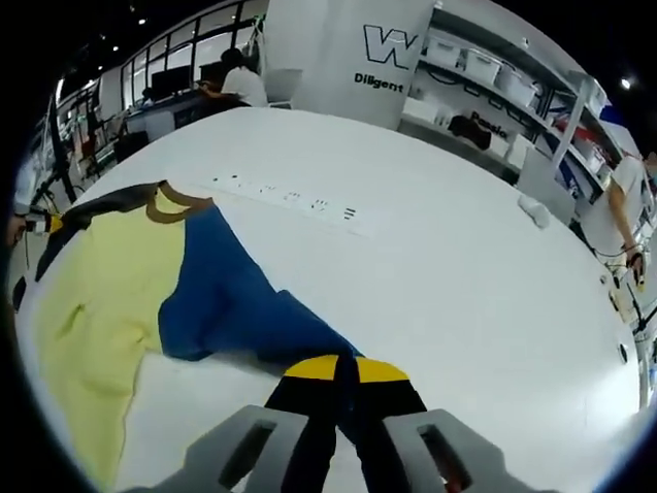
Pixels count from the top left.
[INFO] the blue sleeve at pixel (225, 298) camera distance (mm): 168
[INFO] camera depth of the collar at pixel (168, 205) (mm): 250
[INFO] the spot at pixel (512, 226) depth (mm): 364
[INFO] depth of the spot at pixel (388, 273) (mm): 224
